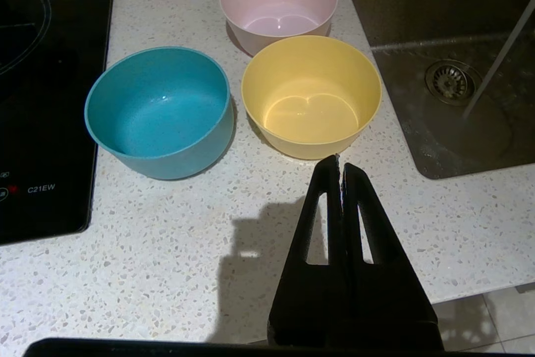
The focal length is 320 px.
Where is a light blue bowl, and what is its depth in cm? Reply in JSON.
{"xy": [158, 107], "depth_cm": 30.2}
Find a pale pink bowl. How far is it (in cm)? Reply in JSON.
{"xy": [264, 20], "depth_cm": 36.9}
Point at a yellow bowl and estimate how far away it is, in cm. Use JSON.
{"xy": [310, 82], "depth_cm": 31.7}
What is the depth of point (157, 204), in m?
0.26
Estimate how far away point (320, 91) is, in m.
0.32
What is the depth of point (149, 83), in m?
0.29
